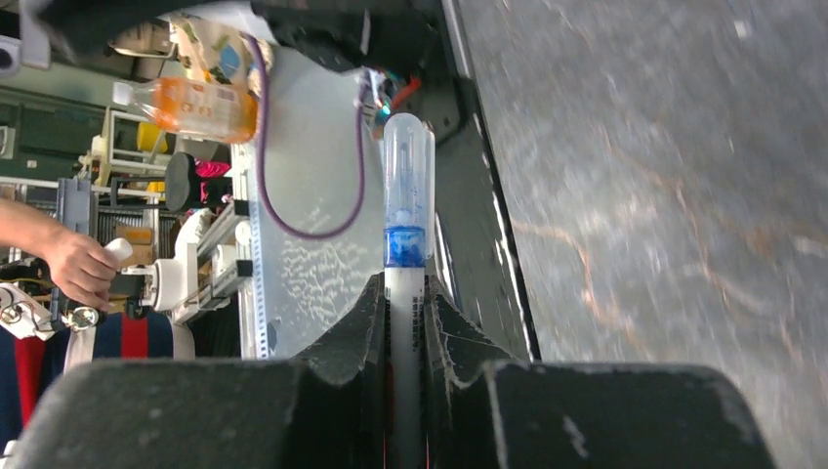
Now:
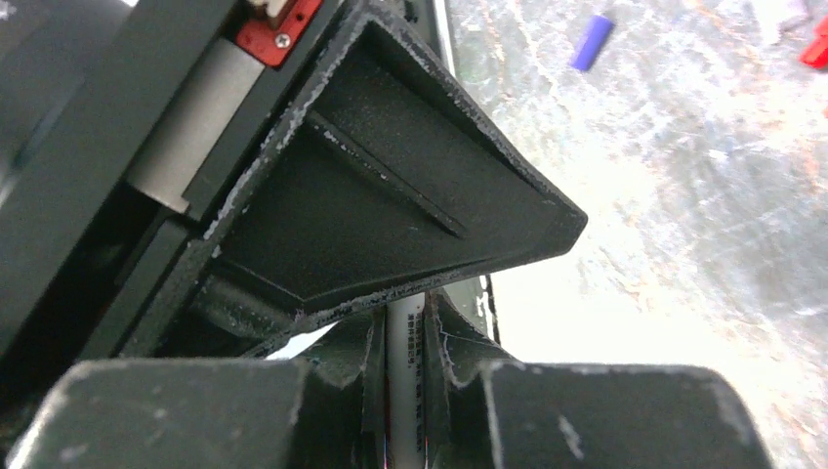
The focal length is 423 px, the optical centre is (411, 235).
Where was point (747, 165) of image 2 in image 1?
[775, 29]
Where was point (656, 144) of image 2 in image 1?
[675, 38]
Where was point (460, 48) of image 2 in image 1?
[464, 9]
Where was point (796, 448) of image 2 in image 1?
out of view
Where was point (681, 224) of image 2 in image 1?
[711, 105]
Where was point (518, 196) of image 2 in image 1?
out of view
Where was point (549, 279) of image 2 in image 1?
[573, 202]
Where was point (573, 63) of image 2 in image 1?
out of view
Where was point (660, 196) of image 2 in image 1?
[685, 86]
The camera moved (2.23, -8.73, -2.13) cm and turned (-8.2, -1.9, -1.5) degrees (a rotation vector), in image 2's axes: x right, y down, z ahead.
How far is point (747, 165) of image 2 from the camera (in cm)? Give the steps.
Same point in image 1: (775, 29)
Lens distortion: small
With the camera's turn undone = (775, 29) rotated by (8.2, 1.9, 1.5) degrees = (840, -49)
Parallax in y = -49 − 165 = -214 px
Pixels from centre = -49 − 235 = -284 px
Depth = (focal length × move down − pixels from centre × move ahead) ÷ parallax = (423 × (-8.73) − (-284) × (-2.13)) ÷ (-214) = (-3692.79 − 604.92) ÷ (-214) = -4297.71 ÷ (-214) = 20.1 cm
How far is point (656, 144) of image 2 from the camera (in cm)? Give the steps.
Same point in image 1: (675, 38)
Lens distortion: small
With the camera's turn undone = (675, 38) rotated by (8.2, 1.9, 1.5) degrees = (725, -39)
Parallax in y = -39 − 144 = -183 px
Pixels from centre = -39 − 235 = -274 px
Depth = (focal length × move down − pixels from centre × move ahead) ÷ parallax = (423 × (-8.73) − (-274) × (-2.13)) ÷ (-183) = (-3692.79 − 583.62) ÷ (-183) = -4276.41 ÷ (-183) = 23.4 cm
